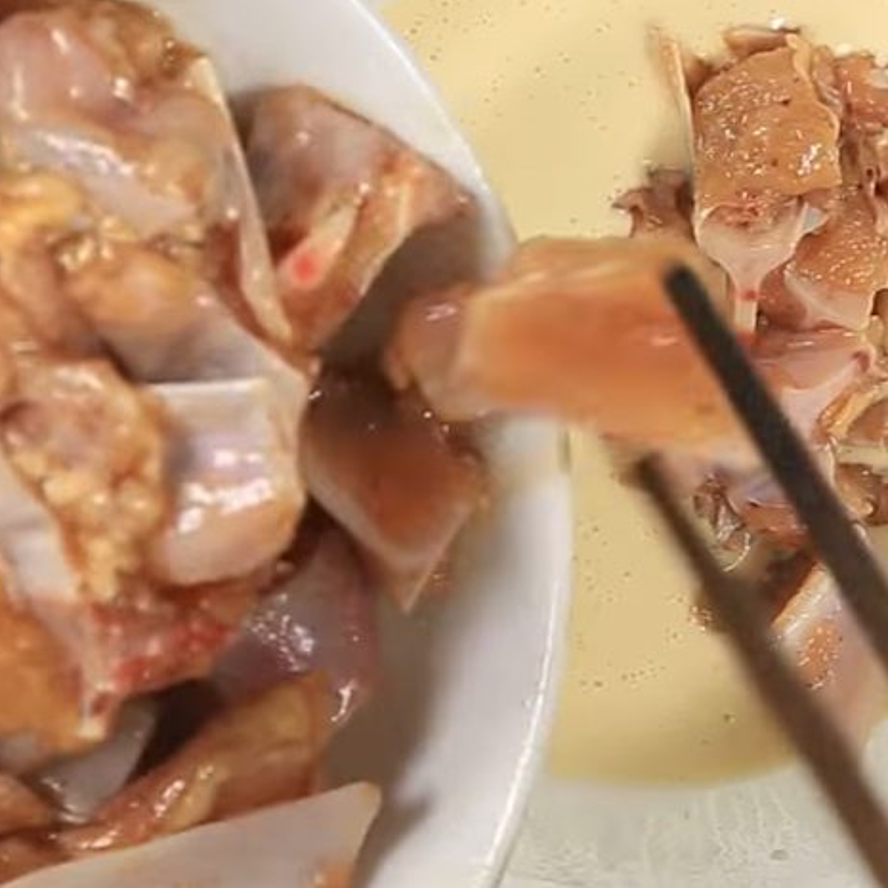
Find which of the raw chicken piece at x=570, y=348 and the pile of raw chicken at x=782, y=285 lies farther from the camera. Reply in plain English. Given the raw chicken piece at x=570, y=348 and the pile of raw chicken at x=782, y=285, the farther one from the lens is the pile of raw chicken.
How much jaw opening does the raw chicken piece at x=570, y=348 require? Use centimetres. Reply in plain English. The real width of the raw chicken piece at x=570, y=348 is roughly 3 cm.
